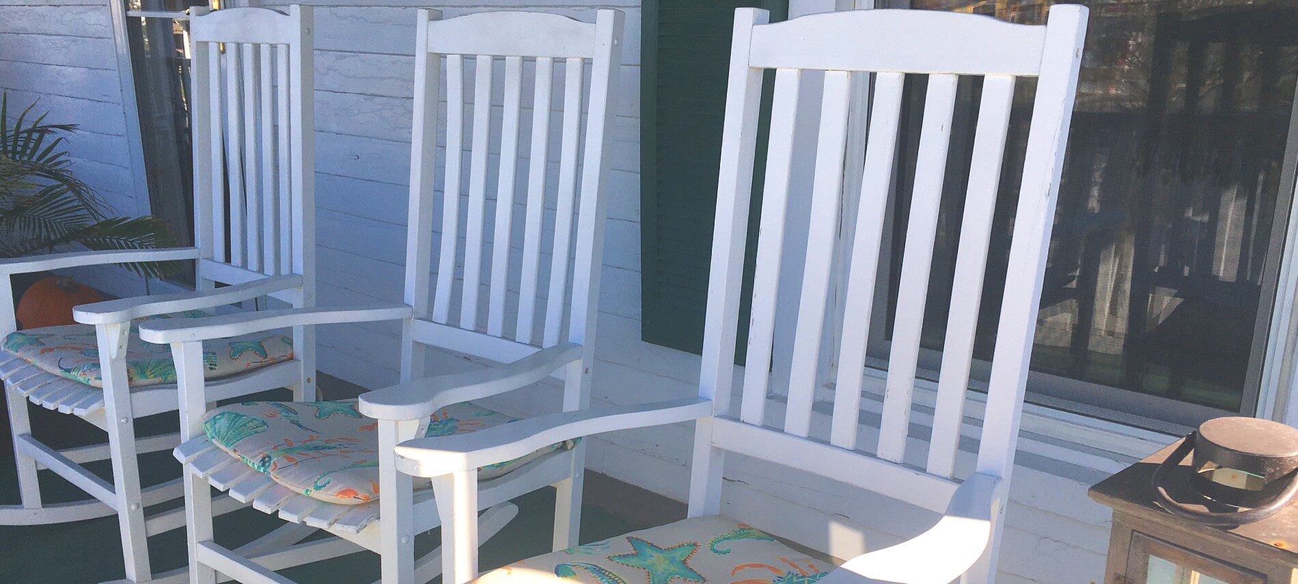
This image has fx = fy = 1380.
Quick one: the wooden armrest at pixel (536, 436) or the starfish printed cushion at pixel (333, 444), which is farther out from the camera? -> the starfish printed cushion
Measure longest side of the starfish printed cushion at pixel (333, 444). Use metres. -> about 0.60 m
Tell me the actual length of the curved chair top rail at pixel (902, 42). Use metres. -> about 0.41 m
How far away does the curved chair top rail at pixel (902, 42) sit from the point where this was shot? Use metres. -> about 1.94 m
